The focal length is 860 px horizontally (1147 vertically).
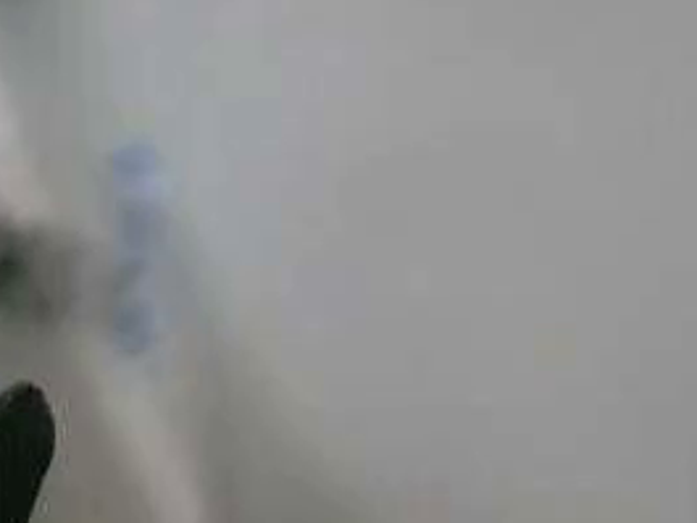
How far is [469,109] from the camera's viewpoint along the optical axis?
404mm

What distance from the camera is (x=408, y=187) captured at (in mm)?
404

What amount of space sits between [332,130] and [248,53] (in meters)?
0.05

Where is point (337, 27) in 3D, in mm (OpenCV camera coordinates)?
(-6, -80, 404)

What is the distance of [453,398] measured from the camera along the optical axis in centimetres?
41.4

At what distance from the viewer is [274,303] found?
408 mm

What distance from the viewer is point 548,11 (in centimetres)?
40.7

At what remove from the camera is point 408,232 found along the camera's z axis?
1.328 ft

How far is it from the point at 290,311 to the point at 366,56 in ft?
0.31

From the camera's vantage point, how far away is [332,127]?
40.4cm

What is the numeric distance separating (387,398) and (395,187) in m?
0.07

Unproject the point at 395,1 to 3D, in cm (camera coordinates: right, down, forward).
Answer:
(2.0, -8.8, 40.4)

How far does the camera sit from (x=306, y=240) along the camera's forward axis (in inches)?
15.91

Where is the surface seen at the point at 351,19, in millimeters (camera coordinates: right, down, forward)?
(0, -82, 404)

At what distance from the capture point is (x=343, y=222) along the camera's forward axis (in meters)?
0.40
